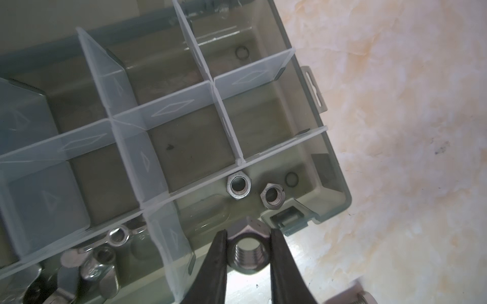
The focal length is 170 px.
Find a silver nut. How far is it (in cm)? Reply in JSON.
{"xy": [274, 204], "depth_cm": 17.4}
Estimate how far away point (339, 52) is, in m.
0.206
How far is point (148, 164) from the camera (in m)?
0.141
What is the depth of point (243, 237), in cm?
9.0
